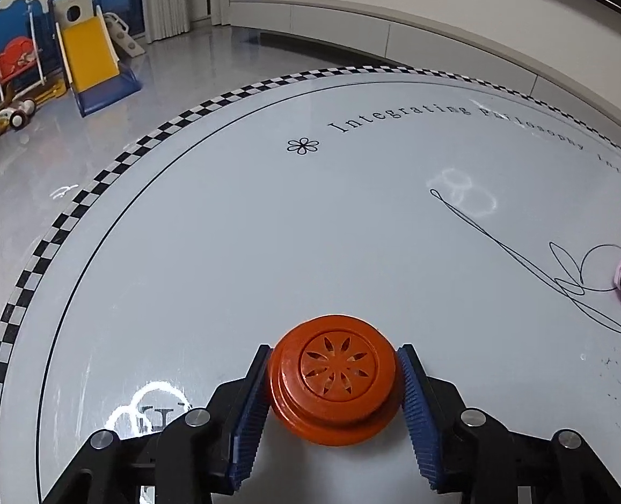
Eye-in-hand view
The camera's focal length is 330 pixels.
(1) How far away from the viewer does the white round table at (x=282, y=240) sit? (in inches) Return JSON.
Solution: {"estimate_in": 6.8}
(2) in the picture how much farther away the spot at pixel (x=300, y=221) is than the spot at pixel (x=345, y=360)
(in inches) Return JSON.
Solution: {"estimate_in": 3.6}
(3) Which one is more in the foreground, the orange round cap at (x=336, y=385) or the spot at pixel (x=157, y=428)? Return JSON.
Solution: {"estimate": "orange round cap at (x=336, y=385)"}
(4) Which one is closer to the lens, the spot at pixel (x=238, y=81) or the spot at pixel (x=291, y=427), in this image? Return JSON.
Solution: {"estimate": "spot at pixel (x=291, y=427)"}
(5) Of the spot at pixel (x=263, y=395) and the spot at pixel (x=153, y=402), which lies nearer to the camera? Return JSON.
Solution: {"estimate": "spot at pixel (x=263, y=395)"}
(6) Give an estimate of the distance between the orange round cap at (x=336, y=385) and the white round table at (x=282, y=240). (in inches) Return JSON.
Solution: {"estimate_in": 3.9}
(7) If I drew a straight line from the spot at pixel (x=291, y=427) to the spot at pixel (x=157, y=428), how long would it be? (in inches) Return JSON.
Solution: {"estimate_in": 2.4}
